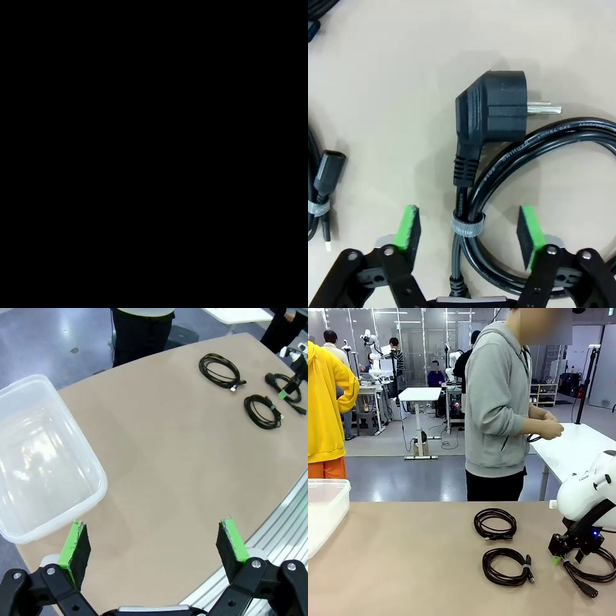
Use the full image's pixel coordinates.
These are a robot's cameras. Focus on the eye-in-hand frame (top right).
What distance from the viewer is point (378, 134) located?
0.15 meters

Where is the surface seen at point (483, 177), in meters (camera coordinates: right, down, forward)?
(0.012, 0.014, 0.135)

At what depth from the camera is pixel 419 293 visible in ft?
0.25

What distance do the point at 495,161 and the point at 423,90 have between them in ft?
0.20

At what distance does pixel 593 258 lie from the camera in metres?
0.09

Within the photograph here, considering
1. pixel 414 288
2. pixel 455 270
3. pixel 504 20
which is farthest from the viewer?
pixel 455 270

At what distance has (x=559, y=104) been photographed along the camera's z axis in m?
0.13

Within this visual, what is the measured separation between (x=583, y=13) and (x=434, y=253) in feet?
0.67

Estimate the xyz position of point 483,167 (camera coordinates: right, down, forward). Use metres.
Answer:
(0.013, 0.008, 0.146)

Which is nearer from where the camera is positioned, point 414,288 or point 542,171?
point 414,288

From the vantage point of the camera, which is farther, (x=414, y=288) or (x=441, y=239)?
(x=441, y=239)

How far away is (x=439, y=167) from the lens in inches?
5.93

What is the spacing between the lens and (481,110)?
106 millimetres

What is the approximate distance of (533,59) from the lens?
125mm

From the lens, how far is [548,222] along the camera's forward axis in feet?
0.50

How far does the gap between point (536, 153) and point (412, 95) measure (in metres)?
0.08

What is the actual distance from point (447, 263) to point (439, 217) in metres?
0.04

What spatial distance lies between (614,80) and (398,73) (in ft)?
0.45

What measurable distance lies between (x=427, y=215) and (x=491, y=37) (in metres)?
0.13

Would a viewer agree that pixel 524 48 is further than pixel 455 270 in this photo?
No

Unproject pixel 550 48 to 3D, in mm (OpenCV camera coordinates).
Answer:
(53, -63, 122)

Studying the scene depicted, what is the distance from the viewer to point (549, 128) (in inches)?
4.91

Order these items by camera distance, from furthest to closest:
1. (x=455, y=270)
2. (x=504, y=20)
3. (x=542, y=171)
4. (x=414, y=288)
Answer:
(x=455, y=270), (x=542, y=171), (x=504, y=20), (x=414, y=288)
